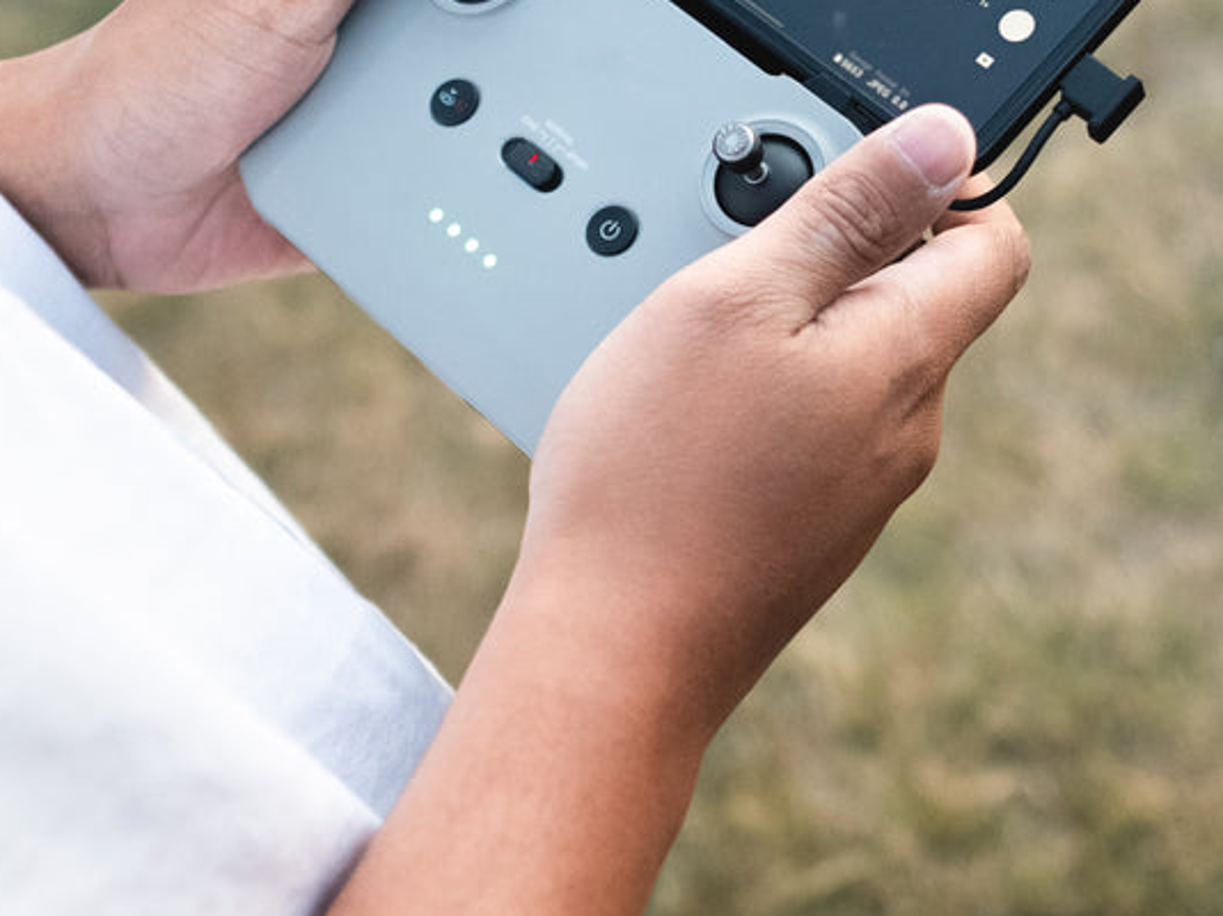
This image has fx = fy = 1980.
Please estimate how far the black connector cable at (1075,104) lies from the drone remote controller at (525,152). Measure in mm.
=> 123 mm
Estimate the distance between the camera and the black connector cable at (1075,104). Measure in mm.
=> 441 mm
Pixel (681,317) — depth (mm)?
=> 375 mm
